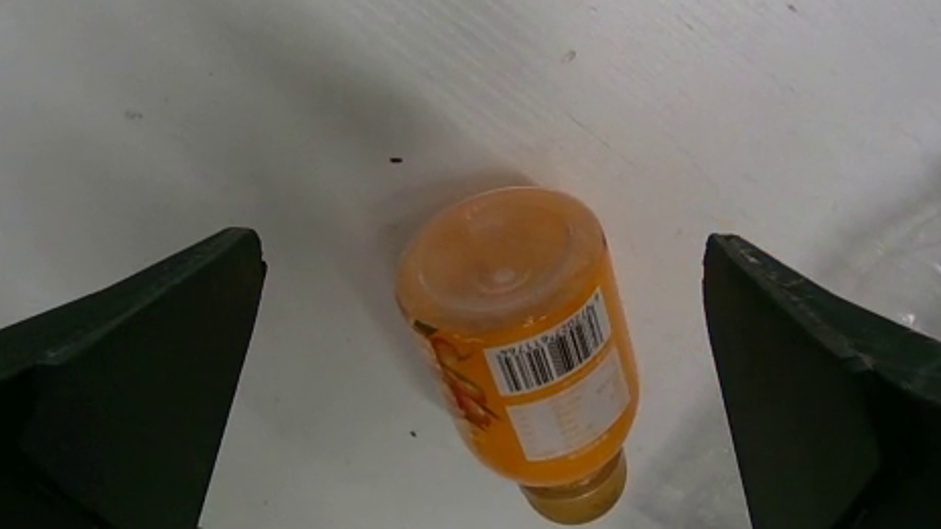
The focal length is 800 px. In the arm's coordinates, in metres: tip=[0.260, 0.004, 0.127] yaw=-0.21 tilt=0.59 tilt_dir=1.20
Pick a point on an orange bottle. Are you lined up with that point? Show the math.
Orange bottle: pixel (510, 296)
Where the gripper would land: (455, 104)
Offset right in the image ≈ 0.012 m
Offset up in the image ≈ -0.037 m
Image right, in the arm's axes = (cos(yaw), sin(yaw)) = (cos(-0.21), sin(-0.21)) = (0.978, -0.208)
Image up, in the arm's axes = (-sin(yaw), cos(yaw)) = (0.208, 0.978)
Move = offset right × image right + offset up × image up = 0.012 × (0.978, -0.208) + (-0.037) × (0.208, 0.978) = (0.004, -0.039) m
Target = tip + move = (0.260, 0.004) + (0.004, -0.039) = (0.264, -0.035) m
Distance to move = √(0.004² + (-0.039)²) = 0.039 m
Lined up (within 0.02 m)? 0.039 ≥ 0.02, so no
